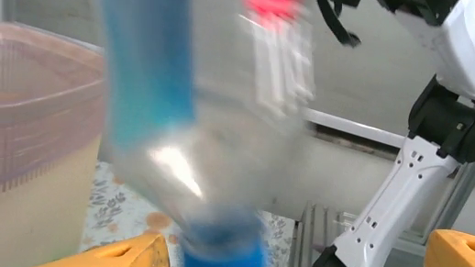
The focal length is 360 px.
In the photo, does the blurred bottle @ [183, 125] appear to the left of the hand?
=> yes
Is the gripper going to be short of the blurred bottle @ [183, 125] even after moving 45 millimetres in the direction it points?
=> no
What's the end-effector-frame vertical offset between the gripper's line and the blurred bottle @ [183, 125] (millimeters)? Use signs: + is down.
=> -26
